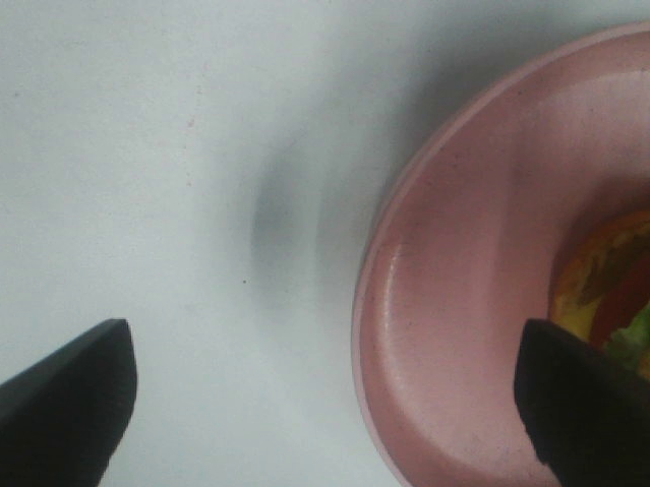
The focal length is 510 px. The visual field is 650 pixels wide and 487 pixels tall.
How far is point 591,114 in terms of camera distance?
0.609 ft

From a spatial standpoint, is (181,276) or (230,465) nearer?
(181,276)

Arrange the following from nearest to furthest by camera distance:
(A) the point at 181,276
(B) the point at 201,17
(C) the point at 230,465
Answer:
(B) the point at 201,17
(A) the point at 181,276
(C) the point at 230,465

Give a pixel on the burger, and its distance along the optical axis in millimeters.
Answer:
(608, 278), 173 millimeters

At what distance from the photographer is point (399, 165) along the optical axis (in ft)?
0.639

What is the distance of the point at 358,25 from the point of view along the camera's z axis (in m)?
0.181

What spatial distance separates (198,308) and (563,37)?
0.173 m

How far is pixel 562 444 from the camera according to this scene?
0.337 feet

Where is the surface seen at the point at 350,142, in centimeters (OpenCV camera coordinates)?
(1.0, -3.8, 19.1)

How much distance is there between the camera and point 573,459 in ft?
0.326

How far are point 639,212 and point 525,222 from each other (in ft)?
0.129

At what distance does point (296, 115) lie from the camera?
0.186 metres

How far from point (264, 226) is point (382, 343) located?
6.6 cm

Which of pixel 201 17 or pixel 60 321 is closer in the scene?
pixel 201 17

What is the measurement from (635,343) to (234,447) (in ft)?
0.510

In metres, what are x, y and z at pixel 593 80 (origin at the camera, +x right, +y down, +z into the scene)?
(0.095, -0.058, 0.180)

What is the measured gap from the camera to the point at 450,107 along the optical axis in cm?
19.1

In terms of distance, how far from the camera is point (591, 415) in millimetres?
93
